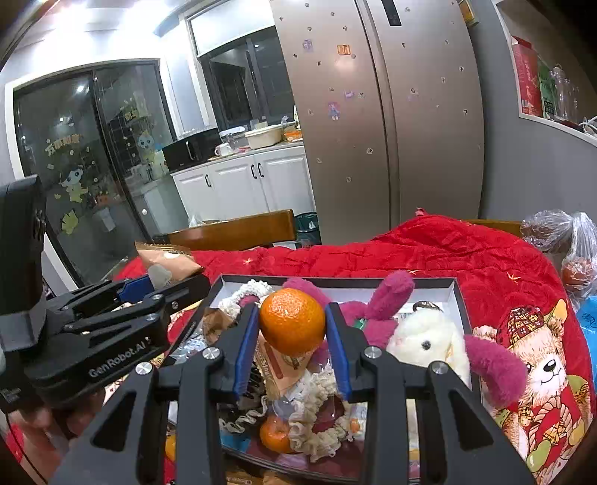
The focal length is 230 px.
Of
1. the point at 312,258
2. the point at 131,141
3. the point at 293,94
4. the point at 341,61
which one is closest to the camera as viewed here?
the point at 312,258

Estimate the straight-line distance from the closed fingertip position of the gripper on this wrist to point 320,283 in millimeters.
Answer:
145

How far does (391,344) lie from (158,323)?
131mm

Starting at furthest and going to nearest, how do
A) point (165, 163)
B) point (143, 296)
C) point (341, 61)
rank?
1. point (165, 163)
2. point (341, 61)
3. point (143, 296)

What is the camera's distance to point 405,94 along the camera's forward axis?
72.4cm

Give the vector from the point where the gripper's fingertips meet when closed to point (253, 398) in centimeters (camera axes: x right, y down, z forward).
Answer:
(-3.4, 8.8, 3.2)

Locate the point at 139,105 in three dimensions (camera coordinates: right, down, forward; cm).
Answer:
(-141.7, -133.7, 144.6)

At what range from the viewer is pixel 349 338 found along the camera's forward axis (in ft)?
0.275

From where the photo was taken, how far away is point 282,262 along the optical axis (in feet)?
1.225

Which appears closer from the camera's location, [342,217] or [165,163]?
[342,217]

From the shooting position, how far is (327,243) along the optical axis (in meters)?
1.307

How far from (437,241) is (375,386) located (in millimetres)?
327

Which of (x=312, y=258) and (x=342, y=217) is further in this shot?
(x=342, y=217)

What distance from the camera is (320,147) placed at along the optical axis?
0.999m

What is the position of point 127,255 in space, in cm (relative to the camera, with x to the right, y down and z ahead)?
(-137.4, 4.9, 155.0)

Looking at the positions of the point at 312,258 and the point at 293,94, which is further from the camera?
the point at 293,94

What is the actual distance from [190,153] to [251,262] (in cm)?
168.2

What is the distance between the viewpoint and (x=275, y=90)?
1.602 metres

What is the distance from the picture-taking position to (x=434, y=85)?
2.121ft

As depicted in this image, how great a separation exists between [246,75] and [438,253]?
6.947ft

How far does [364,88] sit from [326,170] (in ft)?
1.472

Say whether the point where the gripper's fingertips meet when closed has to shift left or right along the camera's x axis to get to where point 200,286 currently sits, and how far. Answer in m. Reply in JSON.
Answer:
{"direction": "left", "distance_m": 0.067}

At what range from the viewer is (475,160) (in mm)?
759

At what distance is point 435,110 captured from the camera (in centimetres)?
71.2

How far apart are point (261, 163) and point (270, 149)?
0.127 m

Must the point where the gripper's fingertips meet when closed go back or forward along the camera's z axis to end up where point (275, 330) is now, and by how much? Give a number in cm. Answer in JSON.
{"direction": "back", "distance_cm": 2.6}

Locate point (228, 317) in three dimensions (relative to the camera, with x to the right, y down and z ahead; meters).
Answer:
(-0.063, 0.068, 0.215)
